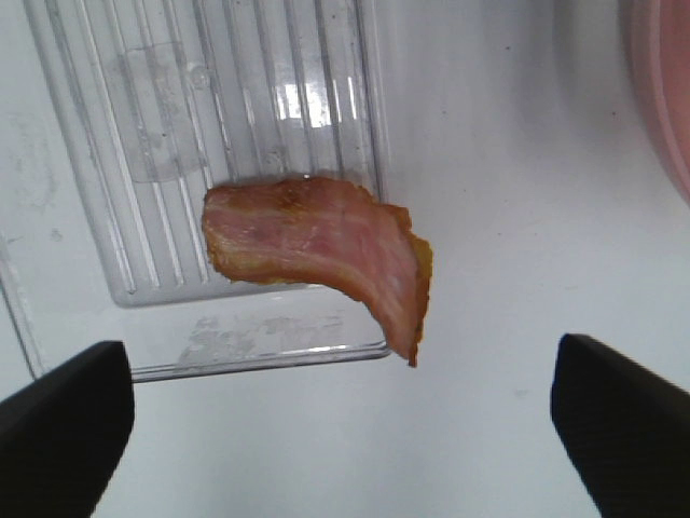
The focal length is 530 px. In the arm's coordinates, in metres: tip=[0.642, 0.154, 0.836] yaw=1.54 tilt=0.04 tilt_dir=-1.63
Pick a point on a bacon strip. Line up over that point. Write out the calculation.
Bacon strip: pixel (323, 254)
Spot straight below the gripper: (348, 233)
Offset right in the picture: about -0.010 m
Offset up in the picture: about -0.012 m
Picture right, in the arm's axes = (cos(yaw), sin(yaw)) = (cos(1.54), sin(1.54)) = (0.031, 1.000)
Picture up, in the arm's axes = (-sin(yaw), cos(yaw)) = (-1.000, 0.031)
Move = offset right * picture right + offset up * picture up = -0.010 * (0.031, 1.000) + (-0.012) * (-1.000, 0.031) = (0.012, -0.010) m
Goal = tip + move = (0.642, 0.154) + (0.012, -0.010) = (0.654, 0.144) m
Distance to move = sqrt(0.012^2 + (-0.010)^2) = 0.016 m
Already lined up (within 0.02 m)? 0.016 < 0.02, so yes
